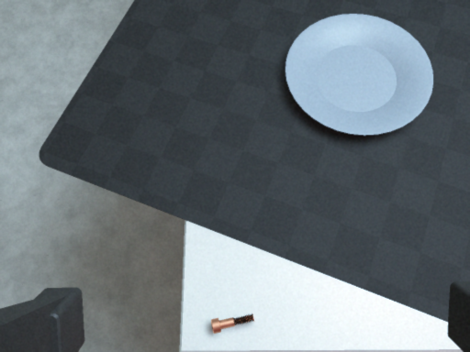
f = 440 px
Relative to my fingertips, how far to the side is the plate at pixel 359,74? Around 13 cm to the right.
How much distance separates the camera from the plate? About 48 cm from the camera.
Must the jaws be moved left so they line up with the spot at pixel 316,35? No
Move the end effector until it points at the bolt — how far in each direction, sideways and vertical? Adjust 1 cm to the left and 12 cm down.
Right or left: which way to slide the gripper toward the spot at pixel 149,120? Left!
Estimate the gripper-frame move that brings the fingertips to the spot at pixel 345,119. 11 cm to the right, 5 cm up and 33 cm forward in the gripper frame.
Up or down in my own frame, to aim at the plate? Camera frame says up.
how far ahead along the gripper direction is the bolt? 24 cm along the approach axis.
